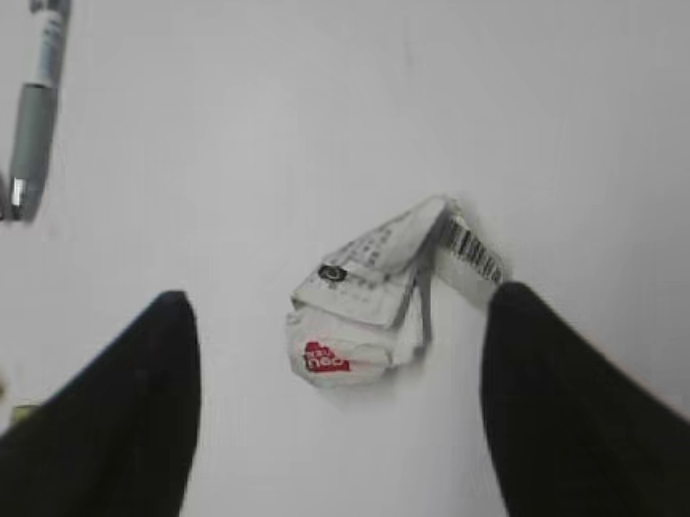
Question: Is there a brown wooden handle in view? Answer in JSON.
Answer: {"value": false}

